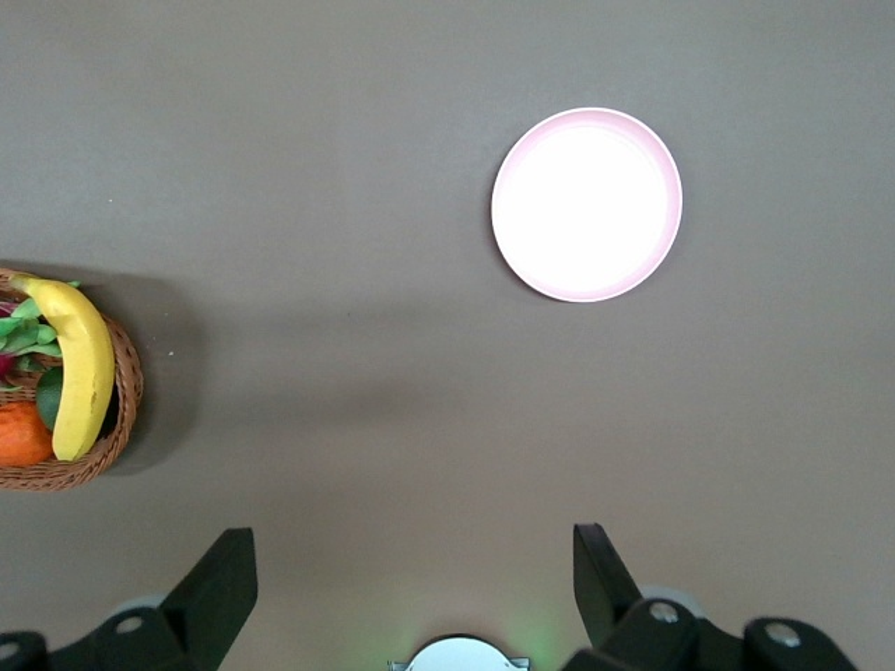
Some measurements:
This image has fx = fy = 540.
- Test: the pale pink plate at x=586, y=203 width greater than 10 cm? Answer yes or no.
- Yes.
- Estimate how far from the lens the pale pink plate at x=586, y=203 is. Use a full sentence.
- Along the camera's viewing axis, the pale pink plate at x=586, y=203 is 57.5 cm out.
